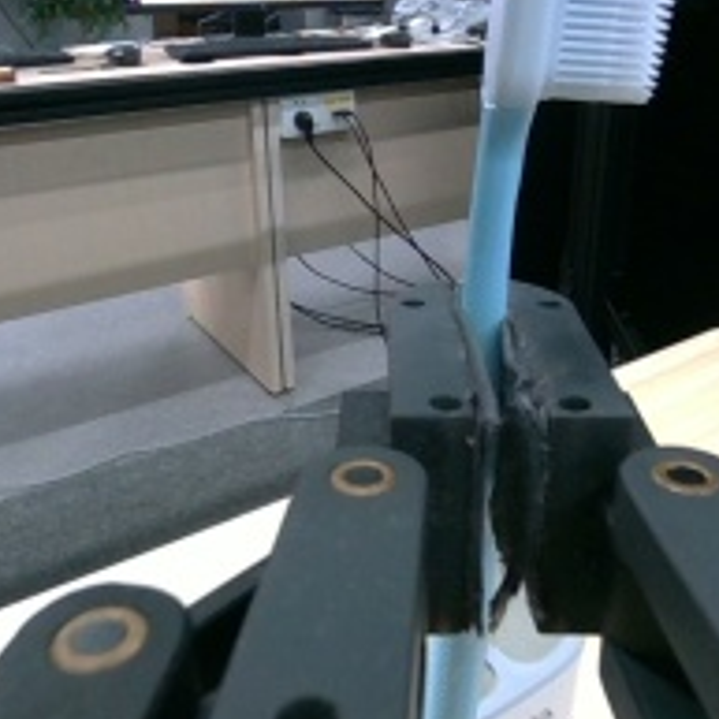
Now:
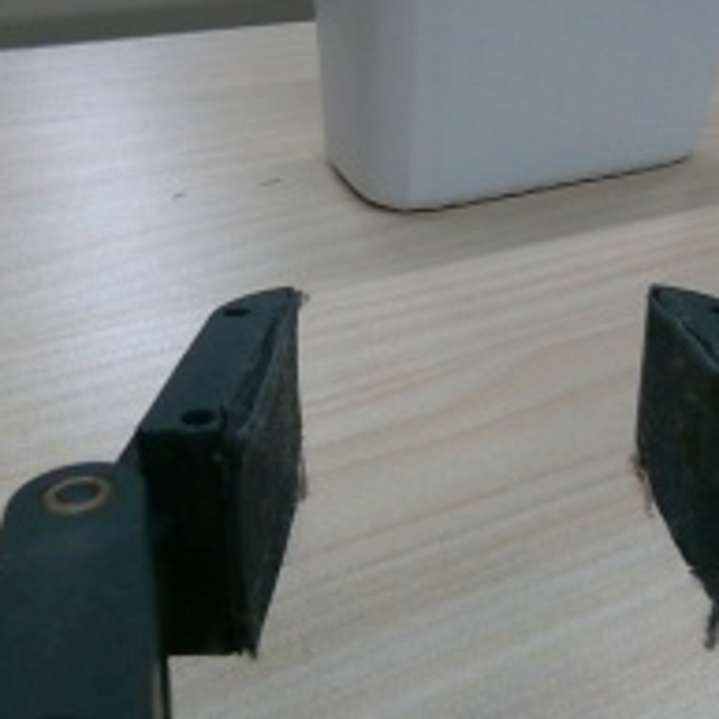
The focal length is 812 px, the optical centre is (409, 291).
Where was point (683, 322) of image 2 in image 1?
on the gripper
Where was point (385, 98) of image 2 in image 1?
out of view
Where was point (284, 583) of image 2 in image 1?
out of view
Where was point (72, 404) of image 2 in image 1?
out of view
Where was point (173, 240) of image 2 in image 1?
out of view
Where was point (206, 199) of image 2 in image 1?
out of view
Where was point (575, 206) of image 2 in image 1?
out of view
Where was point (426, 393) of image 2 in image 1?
out of view
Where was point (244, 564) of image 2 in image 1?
on the gripper
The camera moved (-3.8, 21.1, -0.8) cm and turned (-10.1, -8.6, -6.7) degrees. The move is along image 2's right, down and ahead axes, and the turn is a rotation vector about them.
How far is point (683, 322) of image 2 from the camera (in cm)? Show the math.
Same point in image 1: it moves with the camera, so can't triangulate
Estimated depth ≈ 9.3 cm
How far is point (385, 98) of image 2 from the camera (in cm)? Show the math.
Same point in image 1: out of view, so can't triangulate
Estimated depth ≈ 25.2 cm
